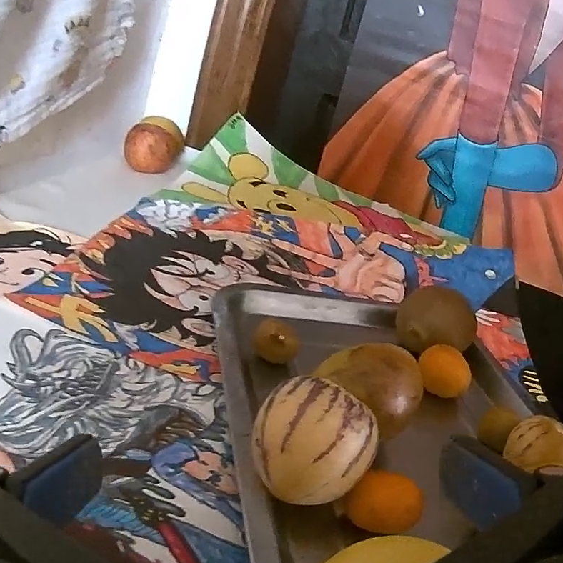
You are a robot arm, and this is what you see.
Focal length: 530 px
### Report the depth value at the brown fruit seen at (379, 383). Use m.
0.247 metres

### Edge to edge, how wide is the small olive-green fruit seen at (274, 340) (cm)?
2.9 centimetres

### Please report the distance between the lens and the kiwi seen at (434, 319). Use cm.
34.9 centimetres

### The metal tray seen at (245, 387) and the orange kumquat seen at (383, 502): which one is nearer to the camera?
the orange kumquat

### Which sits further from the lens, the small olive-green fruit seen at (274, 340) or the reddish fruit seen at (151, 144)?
the reddish fruit

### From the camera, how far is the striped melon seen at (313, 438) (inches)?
7.7 inches

